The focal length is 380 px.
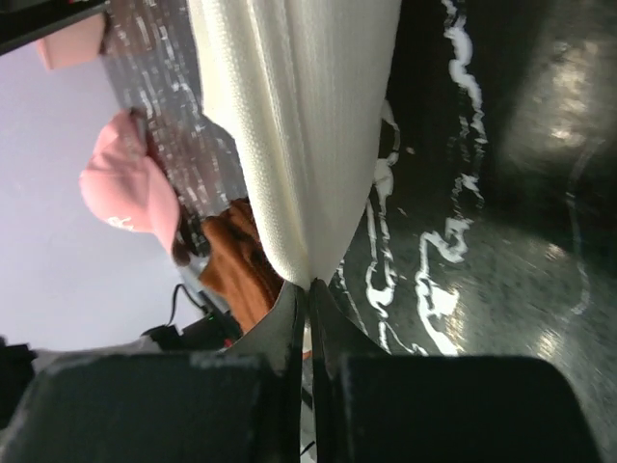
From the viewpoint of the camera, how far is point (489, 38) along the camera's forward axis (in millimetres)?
107

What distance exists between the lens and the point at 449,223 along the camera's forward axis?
0.146 m

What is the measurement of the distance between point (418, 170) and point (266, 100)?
7.0 centimetres

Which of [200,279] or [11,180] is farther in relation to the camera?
[11,180]

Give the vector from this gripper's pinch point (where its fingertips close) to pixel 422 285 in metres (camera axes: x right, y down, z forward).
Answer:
(0.053, 0.004, 0.026)

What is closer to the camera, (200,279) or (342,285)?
(342,285)

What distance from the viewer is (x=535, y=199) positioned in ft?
0.374

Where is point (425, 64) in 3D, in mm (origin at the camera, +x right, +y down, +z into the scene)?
(38, -58, 127)

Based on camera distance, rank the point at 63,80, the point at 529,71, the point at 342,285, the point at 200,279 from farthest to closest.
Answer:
the point at 63,80 > the point at 200,279 > the point at 342,285 > the point at 529,71

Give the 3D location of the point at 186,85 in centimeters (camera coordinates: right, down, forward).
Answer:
(-11.4, -13.6, 34.1)

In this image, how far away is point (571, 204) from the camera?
4.17 inches

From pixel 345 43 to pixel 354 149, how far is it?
0.035 meters

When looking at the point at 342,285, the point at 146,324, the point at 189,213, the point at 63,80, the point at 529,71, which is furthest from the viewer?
the point at 146,324

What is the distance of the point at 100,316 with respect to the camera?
84.2 centimetres

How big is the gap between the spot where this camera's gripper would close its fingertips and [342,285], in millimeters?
97

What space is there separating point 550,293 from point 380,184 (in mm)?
80

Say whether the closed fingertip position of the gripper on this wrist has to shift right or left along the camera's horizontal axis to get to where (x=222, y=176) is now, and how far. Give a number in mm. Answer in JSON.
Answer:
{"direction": "left", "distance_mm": 84}

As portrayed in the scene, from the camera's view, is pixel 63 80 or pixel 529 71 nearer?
pixel 529 71

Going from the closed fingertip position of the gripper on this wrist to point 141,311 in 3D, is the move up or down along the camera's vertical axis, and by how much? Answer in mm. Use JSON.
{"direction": "down", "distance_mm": 160}

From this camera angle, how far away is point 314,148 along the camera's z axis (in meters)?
0.120

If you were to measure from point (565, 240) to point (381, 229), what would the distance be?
0.277ft

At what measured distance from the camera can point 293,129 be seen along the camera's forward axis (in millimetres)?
113

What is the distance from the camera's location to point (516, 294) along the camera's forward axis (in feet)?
0.435

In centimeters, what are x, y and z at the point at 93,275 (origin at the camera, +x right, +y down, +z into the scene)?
(-47.3, 8.6, 80.7)

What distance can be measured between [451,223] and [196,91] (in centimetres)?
26.7

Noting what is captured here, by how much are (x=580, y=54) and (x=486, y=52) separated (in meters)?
0.026

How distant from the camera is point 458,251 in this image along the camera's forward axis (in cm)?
14.8
